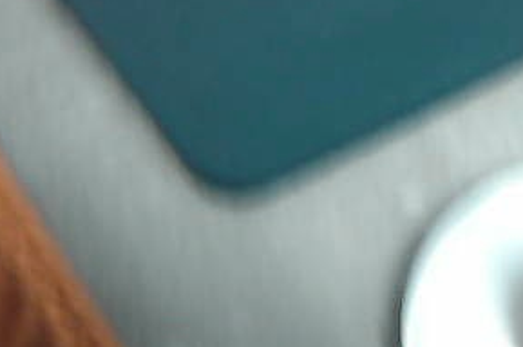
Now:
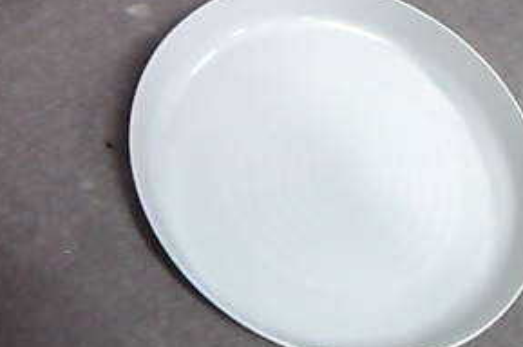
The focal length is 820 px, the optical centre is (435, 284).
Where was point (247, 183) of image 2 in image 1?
out of view
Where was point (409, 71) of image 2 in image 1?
out of view
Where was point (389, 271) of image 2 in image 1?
out of view
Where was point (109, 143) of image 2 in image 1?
[384, 340]
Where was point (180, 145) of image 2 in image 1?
[450, 343]
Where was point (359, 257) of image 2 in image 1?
out of view
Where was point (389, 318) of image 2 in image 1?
out of view
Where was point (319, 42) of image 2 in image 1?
out of view
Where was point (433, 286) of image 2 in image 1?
out of view
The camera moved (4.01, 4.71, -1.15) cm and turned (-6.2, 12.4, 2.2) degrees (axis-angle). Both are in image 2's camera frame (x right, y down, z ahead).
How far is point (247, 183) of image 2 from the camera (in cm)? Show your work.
Match in image 1: out of view, so can't triangulate
Depth by eye ≈ 35.2 cm
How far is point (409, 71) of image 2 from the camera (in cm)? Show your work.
Match in image 1: out of view, so can't triangulate
Depth by eye ≈ 40.5 cm
